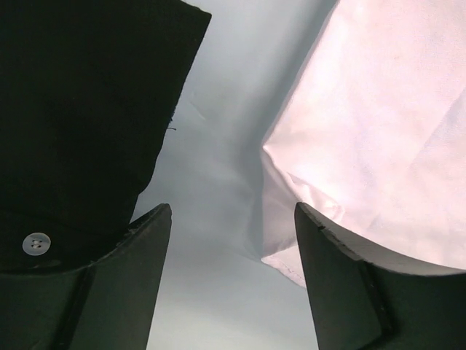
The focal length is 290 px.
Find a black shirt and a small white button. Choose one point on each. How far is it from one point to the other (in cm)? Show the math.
Black shirt: pixel (80, 109), depth ≈ 12.6 cm
Small white button: pixel (36, 243), depth ≈ 13.9 cm
Difference in the image plane ≈ 6.9 cm
Depth difference = 13.9 - 12.6 = 1.3 cm
Total distance = √(difference in the image plane² + depth difference²) = √(6.9² + 1.3²) = 7.0 cm
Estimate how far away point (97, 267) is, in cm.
7.2
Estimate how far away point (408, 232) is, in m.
0.18
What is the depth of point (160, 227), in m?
0.13
